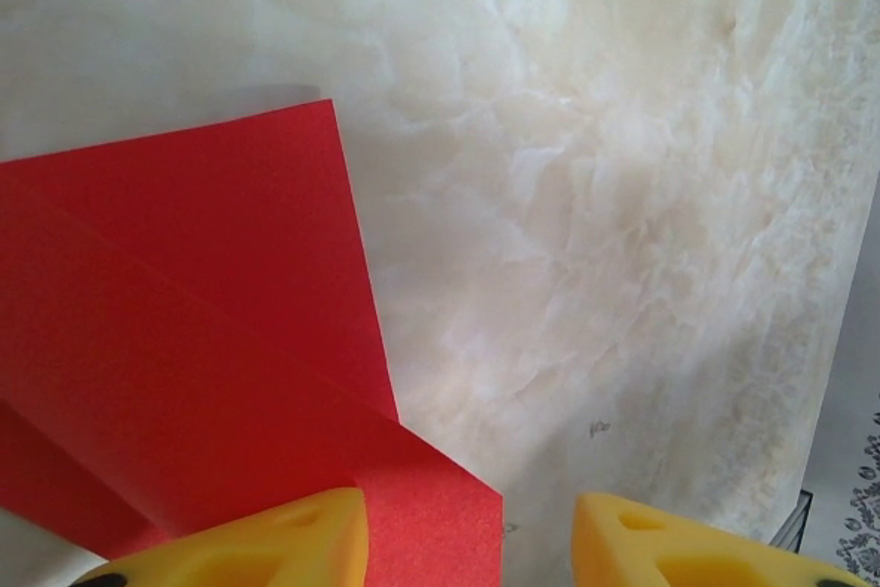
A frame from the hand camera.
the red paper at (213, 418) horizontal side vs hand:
left
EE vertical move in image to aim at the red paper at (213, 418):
up
